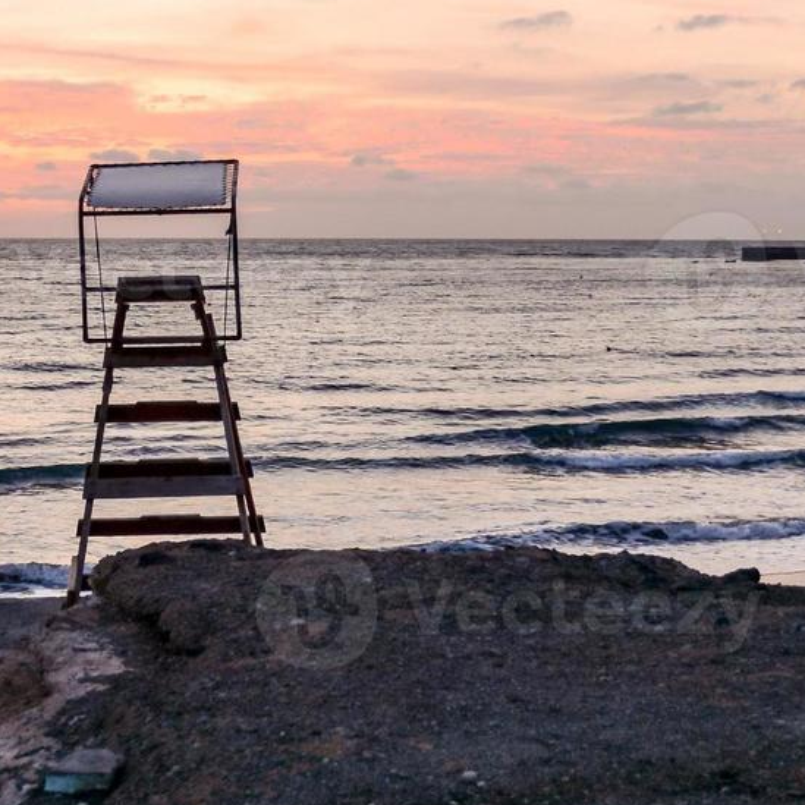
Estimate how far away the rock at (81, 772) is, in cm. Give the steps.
Edges: (42, 772), (122, 772)
True size ≈ 37.2 cm
Size in pixels = 122 − 42 = 80 px
Focal length ≈ 1530 px
Depth = focal length × true size ÷ size in pixels = 1530 × 37.2 ÷ 80 = 711.5 cm
